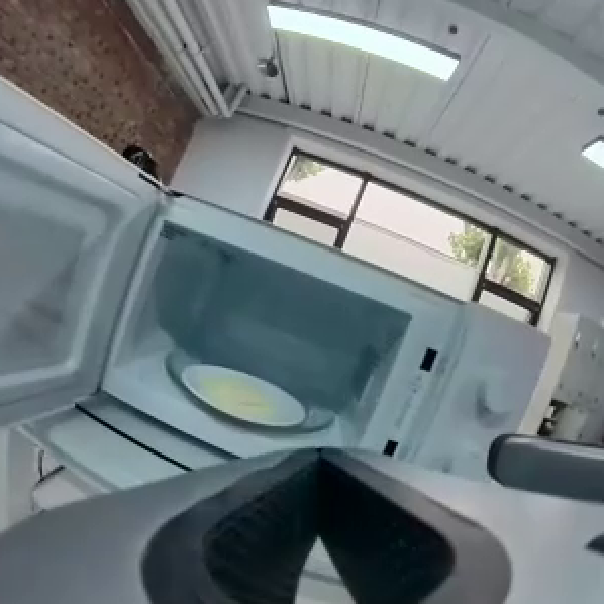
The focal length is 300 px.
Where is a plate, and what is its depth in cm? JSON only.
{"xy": [225, 388], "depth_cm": 32.6}
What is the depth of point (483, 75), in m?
1.592
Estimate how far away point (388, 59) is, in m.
1.783
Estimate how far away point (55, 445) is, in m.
0.201
